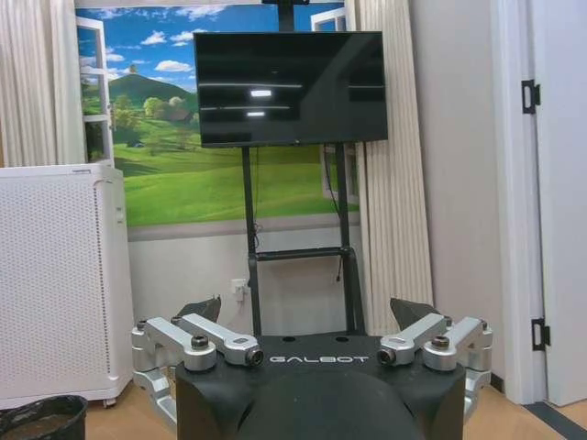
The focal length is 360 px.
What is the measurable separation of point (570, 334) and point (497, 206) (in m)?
0.553

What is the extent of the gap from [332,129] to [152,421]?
1.539 metres

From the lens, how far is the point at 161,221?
201.9 cm

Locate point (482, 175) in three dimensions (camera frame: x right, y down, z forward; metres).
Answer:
(0.829, -0.205, 1.525)

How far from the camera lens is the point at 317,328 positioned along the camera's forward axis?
210.6 cm

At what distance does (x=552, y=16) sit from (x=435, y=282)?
1.301 meters

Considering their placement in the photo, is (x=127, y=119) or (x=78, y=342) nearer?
(x=78, y=342)

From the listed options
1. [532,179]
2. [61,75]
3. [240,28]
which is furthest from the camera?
[240,28]

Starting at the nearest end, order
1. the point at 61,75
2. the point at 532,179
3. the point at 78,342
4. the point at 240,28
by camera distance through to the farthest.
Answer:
the point at 532,179 < the point at 78,342 < the point at 61,75 < the point at 240,28

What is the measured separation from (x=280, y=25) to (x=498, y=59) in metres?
1.131

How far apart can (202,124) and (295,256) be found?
79.6 centimetres

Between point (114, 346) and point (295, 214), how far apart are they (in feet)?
3.687

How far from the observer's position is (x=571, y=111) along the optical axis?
136.2 centimetres

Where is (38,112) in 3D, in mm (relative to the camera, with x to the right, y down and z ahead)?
(-1267, -563, 1794)

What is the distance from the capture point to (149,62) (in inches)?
78.05

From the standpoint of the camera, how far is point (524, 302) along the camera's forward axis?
4.509 ft

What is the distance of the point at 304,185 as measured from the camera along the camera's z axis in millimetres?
2070

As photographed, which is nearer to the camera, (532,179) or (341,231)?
(532,179)

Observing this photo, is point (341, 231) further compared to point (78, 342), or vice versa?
point (341, 231)

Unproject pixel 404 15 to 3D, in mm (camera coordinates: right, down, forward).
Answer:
(631, -1138, 1936)

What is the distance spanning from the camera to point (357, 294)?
1.837 m

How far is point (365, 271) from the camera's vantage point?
196.9cm

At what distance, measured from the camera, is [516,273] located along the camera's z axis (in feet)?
4.490
